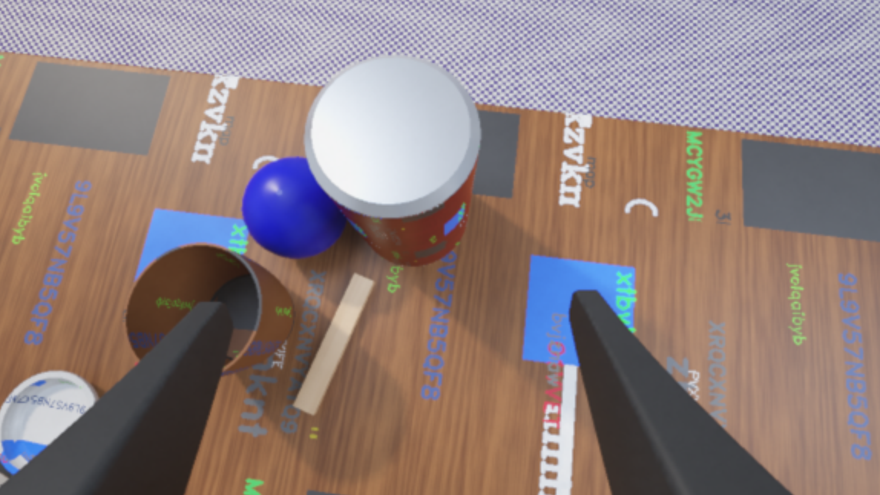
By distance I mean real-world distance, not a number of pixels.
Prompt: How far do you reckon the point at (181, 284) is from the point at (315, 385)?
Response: Approx. 0.089 m

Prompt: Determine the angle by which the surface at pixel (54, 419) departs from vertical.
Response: Approx. 90 degrees

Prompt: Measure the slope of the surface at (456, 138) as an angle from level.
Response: Approx. 0 degrees

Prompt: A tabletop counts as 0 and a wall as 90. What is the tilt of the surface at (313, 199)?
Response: Approx. 35 degrees

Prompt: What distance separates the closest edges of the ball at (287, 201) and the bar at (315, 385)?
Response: Approx. 0.022 m

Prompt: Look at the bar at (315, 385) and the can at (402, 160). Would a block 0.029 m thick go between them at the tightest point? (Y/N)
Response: N

